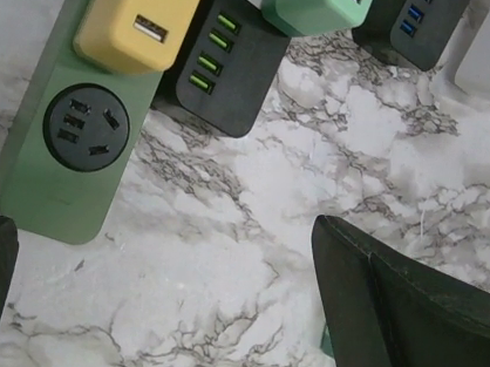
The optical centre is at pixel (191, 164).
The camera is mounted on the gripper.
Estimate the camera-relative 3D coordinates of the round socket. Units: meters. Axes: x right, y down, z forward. (-0.042, -0.016, 0.209)
